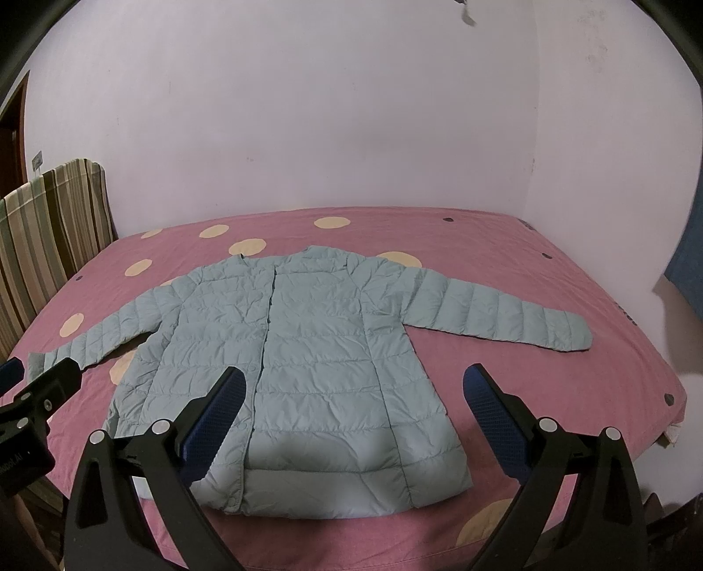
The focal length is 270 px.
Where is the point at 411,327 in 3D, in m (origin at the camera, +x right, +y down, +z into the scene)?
(0.092, 0.056, 0.435)

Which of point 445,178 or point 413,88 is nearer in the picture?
point 413,88

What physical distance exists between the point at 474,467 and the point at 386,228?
656 mm

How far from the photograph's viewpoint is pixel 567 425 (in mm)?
254

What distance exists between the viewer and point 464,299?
48.3 cm

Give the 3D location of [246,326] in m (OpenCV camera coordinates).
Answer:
(-0.174, 0.053, 0.400)

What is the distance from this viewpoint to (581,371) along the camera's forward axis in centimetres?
32.6

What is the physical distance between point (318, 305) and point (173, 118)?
3.169 ft

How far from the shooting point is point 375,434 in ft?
0.90

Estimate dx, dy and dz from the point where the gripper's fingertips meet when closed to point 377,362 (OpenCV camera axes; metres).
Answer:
(0.028, 0.059, 0.231)

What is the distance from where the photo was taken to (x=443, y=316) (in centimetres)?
44.9

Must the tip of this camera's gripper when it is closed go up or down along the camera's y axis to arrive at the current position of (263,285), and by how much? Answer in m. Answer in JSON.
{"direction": "up", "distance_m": 0.051}

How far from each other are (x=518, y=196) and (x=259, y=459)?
115.8 centimetres

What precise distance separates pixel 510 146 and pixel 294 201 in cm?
85.1

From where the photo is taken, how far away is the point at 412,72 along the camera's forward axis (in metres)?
0.66

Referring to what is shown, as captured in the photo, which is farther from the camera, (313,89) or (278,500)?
(313,89)

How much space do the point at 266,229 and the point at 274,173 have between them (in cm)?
24.1

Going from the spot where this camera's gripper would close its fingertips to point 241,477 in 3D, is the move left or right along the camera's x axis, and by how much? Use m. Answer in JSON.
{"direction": "left", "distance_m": 0.120}

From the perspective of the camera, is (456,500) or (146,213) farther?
(146,213)

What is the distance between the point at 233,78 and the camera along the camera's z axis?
0.64 metres

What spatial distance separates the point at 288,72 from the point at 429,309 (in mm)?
866

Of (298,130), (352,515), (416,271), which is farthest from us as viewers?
(298,130)

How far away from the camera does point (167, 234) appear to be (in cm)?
83.2

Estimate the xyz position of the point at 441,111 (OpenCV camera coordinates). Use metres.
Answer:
(0.295, -0.624, 0.741)

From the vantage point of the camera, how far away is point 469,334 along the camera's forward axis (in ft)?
1.35

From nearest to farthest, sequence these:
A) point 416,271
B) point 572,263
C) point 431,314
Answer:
point 431,314, point 416,271, point 572,263

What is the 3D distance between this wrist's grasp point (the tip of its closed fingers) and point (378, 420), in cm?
19.6
